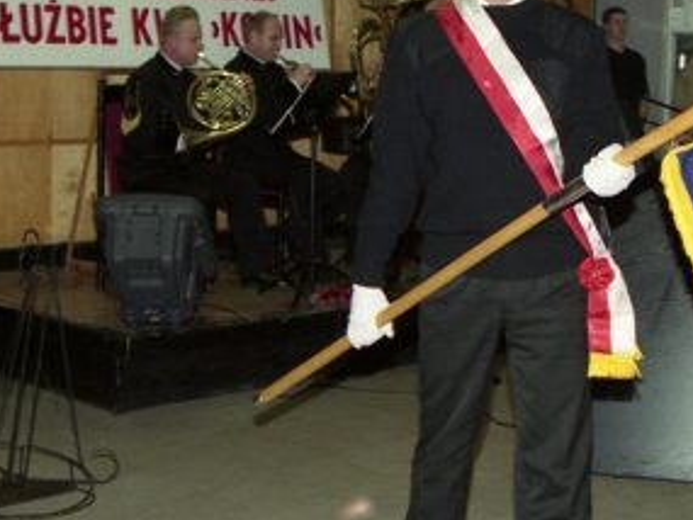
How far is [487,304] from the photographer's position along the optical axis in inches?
128

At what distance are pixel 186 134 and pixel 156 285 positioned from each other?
1292 mm

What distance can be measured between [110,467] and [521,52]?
2.52 m

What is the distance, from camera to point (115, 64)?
9146 mm

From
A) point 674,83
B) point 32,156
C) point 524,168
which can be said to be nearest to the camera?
point 524,168

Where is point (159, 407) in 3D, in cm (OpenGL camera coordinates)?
(-75, -59, -595)

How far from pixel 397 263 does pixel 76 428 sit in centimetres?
250

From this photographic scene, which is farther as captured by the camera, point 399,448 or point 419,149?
point 399,448

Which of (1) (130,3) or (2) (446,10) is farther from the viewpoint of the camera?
(1) (130,3)

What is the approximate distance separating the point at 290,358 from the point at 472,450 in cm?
305

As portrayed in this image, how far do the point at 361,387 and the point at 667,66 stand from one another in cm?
793

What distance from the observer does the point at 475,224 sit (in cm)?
326

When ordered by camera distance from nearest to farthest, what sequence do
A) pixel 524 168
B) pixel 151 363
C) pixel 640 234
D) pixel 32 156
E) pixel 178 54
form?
pixel 524 168 < pixel 640 234 < pixel 151 363 < pixel 178 54 < pixel 32 156

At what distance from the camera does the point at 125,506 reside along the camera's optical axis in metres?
4.69

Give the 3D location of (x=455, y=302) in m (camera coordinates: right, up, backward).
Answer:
(0.25, -0.10, -3.28)

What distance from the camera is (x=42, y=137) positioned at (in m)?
9.00

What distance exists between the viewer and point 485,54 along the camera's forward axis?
127 inches

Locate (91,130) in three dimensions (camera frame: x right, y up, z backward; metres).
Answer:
(-1.61, 0.83, -9.19)

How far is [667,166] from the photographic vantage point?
258 centimetres

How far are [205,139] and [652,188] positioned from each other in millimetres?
2967

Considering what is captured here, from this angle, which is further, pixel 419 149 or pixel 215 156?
pixel 215 156

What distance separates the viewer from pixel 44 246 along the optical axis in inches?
353

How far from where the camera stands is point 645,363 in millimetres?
4739
